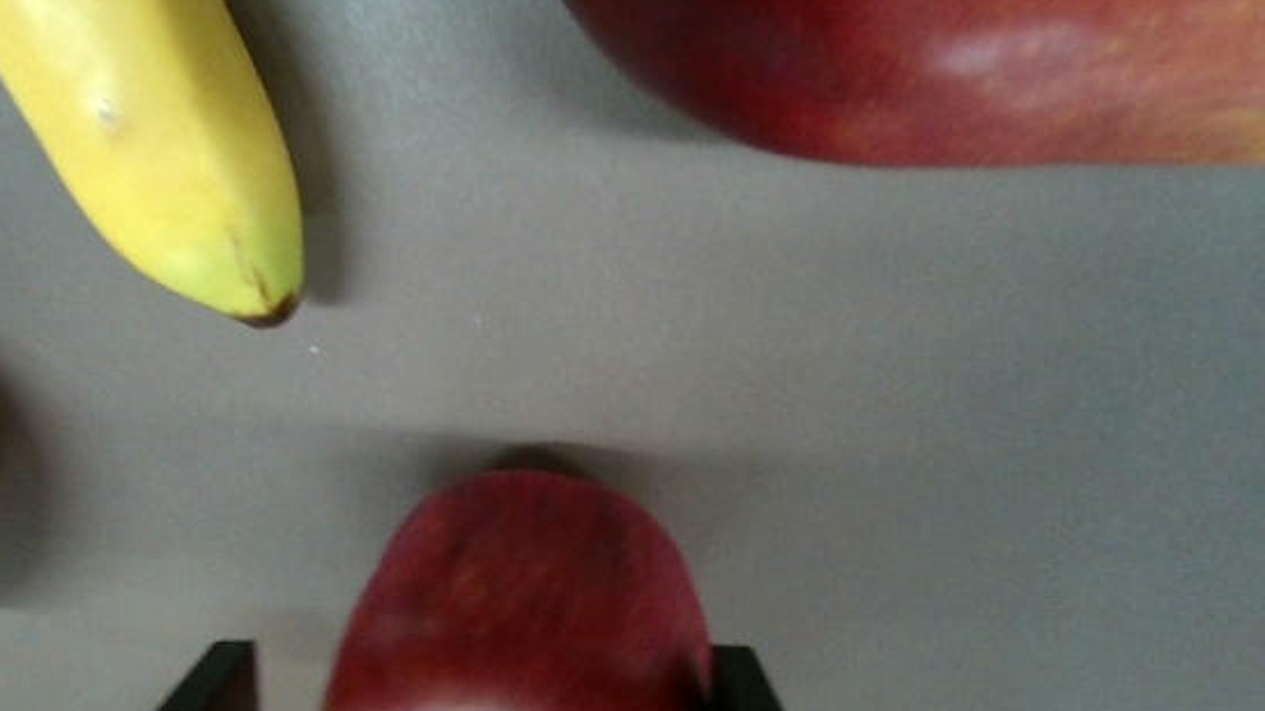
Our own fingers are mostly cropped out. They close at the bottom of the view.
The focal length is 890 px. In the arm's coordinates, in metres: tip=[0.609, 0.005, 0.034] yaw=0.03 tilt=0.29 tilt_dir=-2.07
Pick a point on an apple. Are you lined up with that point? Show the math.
Apple: at (511, 705)
Going straight down, the gripper lands at: (480, 703)
Gap right in the picture ≈ 0.011 m
Gap up in the picture ≈ 0.021 m
Picture right, in the arm's axes = (cos(yaw), sin(yaw)) = (cos(0.03), sin(0.03)) = (1.000, 0.030)
Picture up, in the arm's axes = (-sin(yaw), cos(yaw)) = (-0.030, 1.000)
Move = gap right × picture right + gap up × picture up = 0.011 × (1.000, 0.030) + 0.021 × (-0.030, 1.000) = (0.010, 0.021) m
Target = tip + move = (0.609, 0.005) + (0.010, 0.021) = (0.619, 0.026) m
Distance to move = √(0.010² + 0.021²) = 0.023 m
Lined up (within 0.02 m)? 0.023 ≥ 0.02, so no
